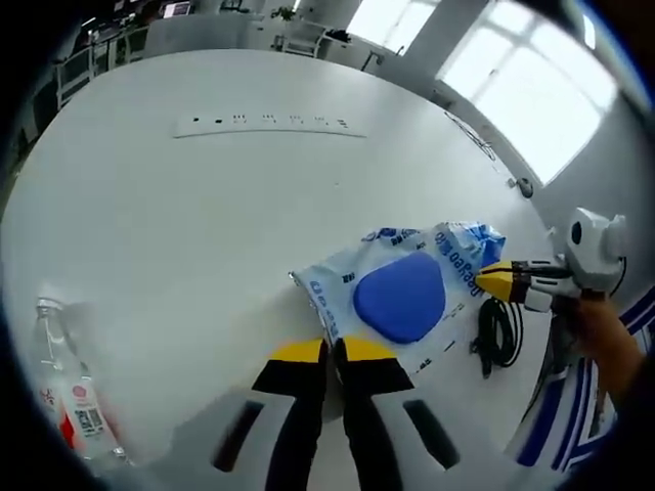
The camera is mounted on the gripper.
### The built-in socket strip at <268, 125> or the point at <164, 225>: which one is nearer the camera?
The point at <164, 225> is closer to the camera.

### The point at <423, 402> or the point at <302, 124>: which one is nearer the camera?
The point at <423, 402> is closer to the camera.

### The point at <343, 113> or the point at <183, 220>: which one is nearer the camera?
The point at <183, 220> is closer to the camera.

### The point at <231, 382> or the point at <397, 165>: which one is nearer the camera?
The point at <231, 382> is closer to the camera.

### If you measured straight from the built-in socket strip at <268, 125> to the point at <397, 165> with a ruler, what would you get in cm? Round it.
roughly 20cm

